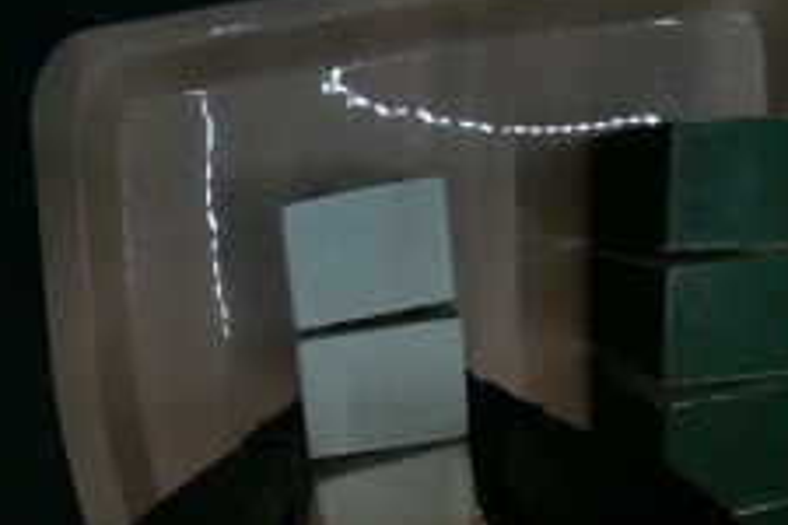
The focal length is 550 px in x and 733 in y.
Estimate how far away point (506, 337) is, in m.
0.153
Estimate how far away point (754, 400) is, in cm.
12.2
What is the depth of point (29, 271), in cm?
14.9
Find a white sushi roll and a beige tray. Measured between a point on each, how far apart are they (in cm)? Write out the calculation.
White sushi roll: at (376, 344), depth ≈ 11.4 cm
Beige tray: at (138, 257), depth ≈ 14.8 cm
Gap in the image plane ≈ 6.7 cm
Depth gap = 14.8 - 11.4 = 3.4 cm
Total distance = √(gap in the image plane² + depth gap²) = √(6.7² + 3.4²) = 7.5 cm
